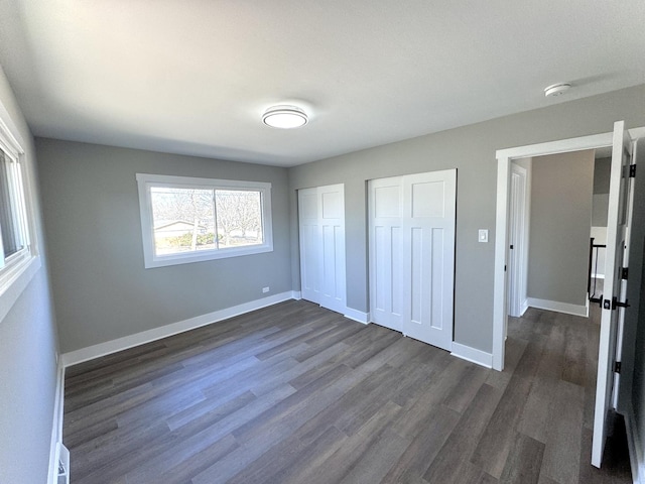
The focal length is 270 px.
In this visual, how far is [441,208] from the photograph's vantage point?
3.03m

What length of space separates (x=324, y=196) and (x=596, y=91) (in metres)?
3.16

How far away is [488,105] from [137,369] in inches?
166

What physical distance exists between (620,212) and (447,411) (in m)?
1.79

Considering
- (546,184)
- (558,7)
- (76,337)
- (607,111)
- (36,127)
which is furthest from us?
(546,184)

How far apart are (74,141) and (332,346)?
3.69 metres

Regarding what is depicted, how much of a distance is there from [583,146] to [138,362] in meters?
4.69

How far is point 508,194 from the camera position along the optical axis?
2.54 m

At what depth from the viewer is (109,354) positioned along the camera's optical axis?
10.4 ft

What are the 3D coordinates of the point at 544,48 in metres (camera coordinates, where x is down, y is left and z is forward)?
(-1.05, -1.21, 1.47)

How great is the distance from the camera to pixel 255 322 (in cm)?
401

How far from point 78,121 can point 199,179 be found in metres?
1.54

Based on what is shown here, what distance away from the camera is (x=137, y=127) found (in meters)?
2.57

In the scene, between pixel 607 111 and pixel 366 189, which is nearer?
pixel 607 111

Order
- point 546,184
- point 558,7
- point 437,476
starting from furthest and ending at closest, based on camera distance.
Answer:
point 546,184, point 437,476, point 558,7

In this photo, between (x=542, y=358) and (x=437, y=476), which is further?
(x=542, y=358)

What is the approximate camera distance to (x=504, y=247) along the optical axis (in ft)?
8.45

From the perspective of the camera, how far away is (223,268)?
4.16m

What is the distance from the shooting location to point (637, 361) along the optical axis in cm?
199

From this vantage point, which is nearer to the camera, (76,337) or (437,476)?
(437,476)

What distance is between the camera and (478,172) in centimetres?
271

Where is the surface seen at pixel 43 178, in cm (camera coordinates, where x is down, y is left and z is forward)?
(-65, 288, 278)

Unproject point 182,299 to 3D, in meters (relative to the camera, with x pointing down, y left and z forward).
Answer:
(0.81, 1.95, 3.75)
